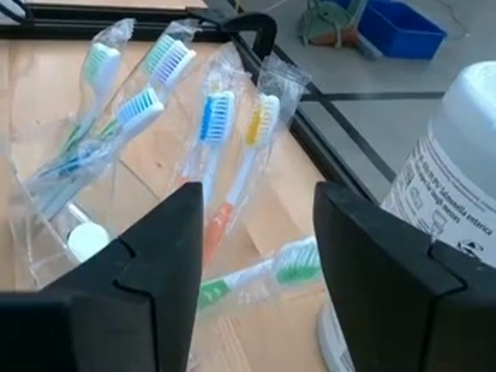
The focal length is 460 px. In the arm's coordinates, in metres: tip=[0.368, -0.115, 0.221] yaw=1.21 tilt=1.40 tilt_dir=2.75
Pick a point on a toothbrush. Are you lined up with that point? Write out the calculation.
Toothbrush: at (288, 269)
Going straight down, the gripper lands: below the picture
Offset right in the picture: about 0.031 m
Offset up in the picture: about 0.040 m
Picture right, in the arm's axes = (cos(yaw), sin(yaw)) = (cos(1.21), sin(1.21)) = (0.353, 0.936)
Picture up, in the arm's axes = (-sin(yaw), cos(yaw)) = (-0.936, 0.353)
Move = offset right * picture right + offset up * picture up = 0.031 * (0.353, 0.936) + 0.040 * (-0.936, 0.353) = (-0.026, 0.043) m
Goal = tip + move = (0.368, -0.115) + (-0.026, 0.043) = (0.342, -0.072) m
Distance to move = sqrt((-0.026)^2 + 0.043^2) = 0.050 m
Lined up (within 0.02 m)? 0.050 >= 0.02, so no
